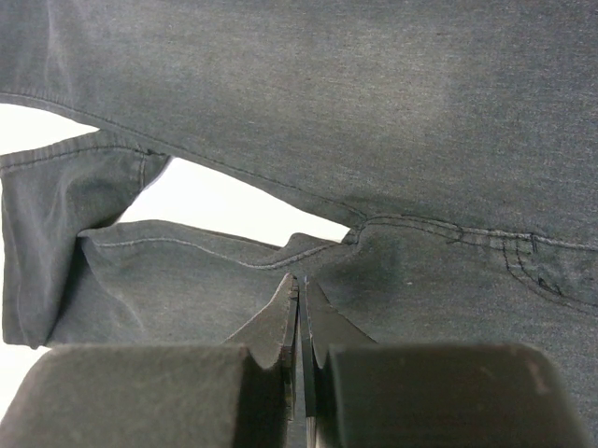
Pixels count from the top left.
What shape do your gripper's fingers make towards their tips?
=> They taper from wide bases to narrow tips that meet near the middle.
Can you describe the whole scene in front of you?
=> A dark grey denim garment, which looks like a pair of trousers, is spread out and partly folded on a white surface. Stitched seams run along its edges, and white shows through the gaps between its parts. My dark gripper fingers reach in from the bottom of the view.
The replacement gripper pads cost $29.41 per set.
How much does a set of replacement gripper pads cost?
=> A set of replacement gripper pads costs $29.41.
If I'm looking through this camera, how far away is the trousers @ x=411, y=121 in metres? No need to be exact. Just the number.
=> 0.21
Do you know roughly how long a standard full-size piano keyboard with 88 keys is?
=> A full-size 88-key piano keyboard is a bit over 1.2 metres long.
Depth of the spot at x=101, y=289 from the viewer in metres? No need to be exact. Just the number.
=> 0.30
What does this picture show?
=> It shows dark grey denim trousers lying on a white surface, with my gripper's dark fingers in front of them.
